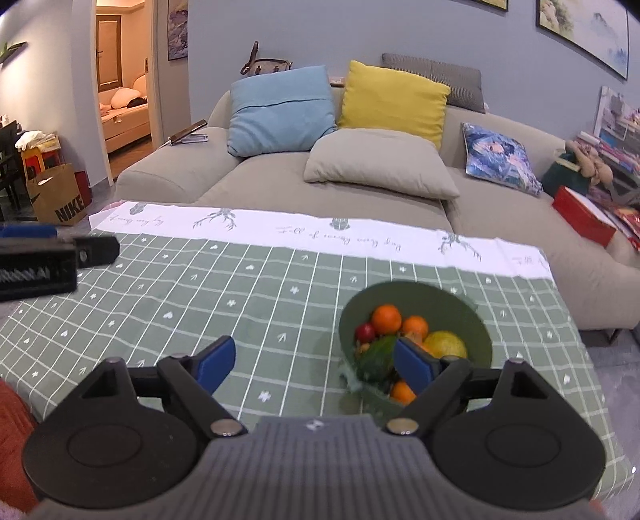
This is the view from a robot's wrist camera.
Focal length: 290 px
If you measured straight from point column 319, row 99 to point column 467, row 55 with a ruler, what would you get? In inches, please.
31.7 in.
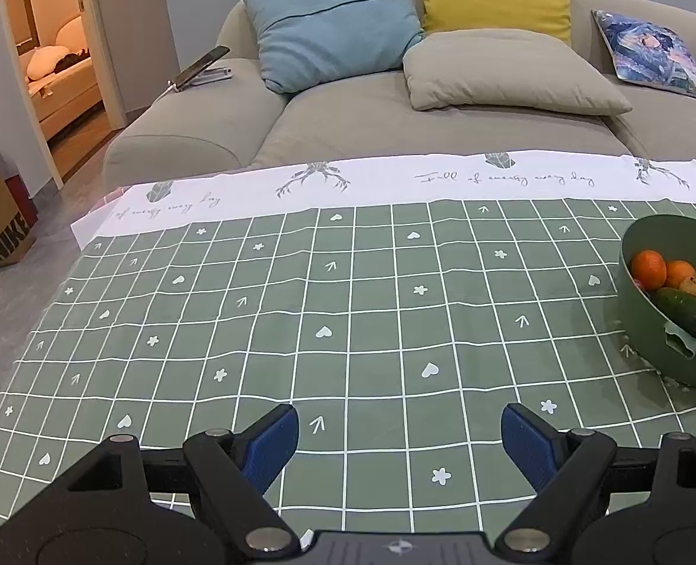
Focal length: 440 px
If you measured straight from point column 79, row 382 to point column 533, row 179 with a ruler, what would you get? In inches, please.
25.0 in.
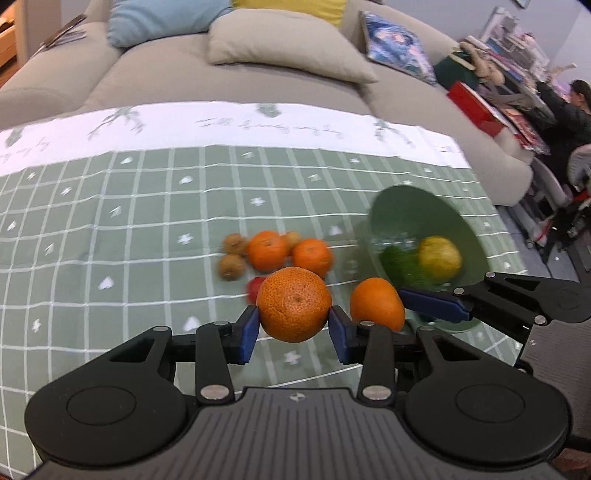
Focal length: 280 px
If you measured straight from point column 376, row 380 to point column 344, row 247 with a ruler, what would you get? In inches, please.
11.3 in.
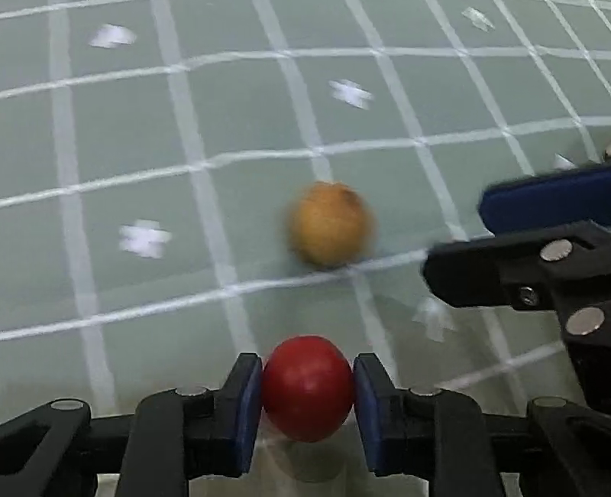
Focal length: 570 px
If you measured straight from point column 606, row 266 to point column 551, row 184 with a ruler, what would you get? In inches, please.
2.2 in.
